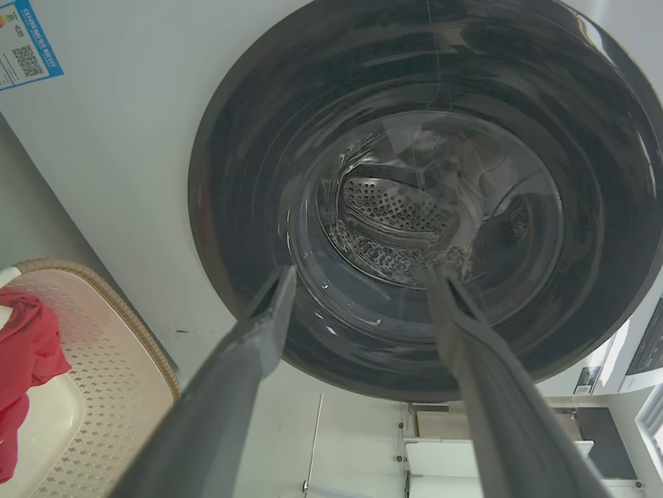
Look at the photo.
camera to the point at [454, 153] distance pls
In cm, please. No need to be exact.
Estimated at 33 cm.
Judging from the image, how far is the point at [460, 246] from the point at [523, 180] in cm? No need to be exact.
Around 10 cm.
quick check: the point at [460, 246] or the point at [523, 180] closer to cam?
The point at [523, 180] is closer to the camera.
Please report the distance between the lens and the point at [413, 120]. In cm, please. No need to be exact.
It's roughly 31 cm from the lens.
